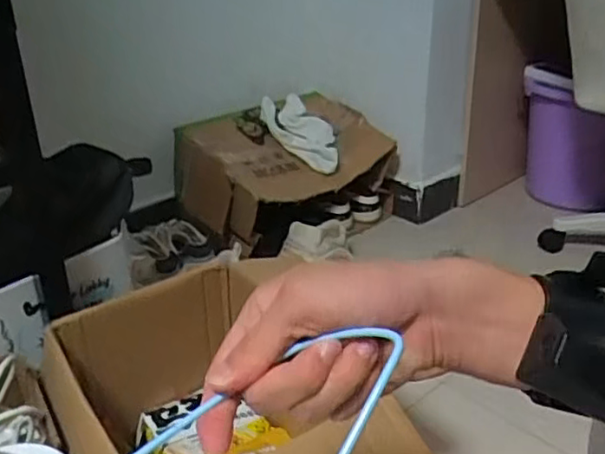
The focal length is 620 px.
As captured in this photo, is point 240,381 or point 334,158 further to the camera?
point 334,158

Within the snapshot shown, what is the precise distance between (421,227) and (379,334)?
1519 millimetres

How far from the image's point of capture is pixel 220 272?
32.96 inches

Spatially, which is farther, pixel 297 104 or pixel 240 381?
pixel 297 104

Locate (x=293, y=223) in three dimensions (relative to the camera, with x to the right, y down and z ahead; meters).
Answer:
(-0.020, -0.007, 1.387)

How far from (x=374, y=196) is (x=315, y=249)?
15.53 inches

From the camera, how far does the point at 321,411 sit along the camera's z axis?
290mm

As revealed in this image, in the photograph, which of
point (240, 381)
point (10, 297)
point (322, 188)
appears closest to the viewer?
point (240, 381)

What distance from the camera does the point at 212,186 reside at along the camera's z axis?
55.72 inches

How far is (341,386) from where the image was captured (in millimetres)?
284

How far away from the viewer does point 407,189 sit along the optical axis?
68.26 inches

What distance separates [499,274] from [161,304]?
58.4 centimetres

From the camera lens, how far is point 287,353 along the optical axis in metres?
0.294

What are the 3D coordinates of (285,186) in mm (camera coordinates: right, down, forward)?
(-39, -94, 1433)

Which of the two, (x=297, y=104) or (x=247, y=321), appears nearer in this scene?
(x=247, y=321)

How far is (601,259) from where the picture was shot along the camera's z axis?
28.7 centimetres

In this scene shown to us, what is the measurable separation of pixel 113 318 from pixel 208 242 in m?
0.648

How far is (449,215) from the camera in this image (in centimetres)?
181.2

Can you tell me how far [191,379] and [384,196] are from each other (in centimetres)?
100.8

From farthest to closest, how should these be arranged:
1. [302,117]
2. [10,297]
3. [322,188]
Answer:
[302,117] → [322,188] → [10,297]

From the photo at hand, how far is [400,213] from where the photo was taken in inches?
69.58

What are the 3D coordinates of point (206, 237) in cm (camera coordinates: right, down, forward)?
(-22.1, 2.5, 142.7)

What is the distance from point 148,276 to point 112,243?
1.249 feet
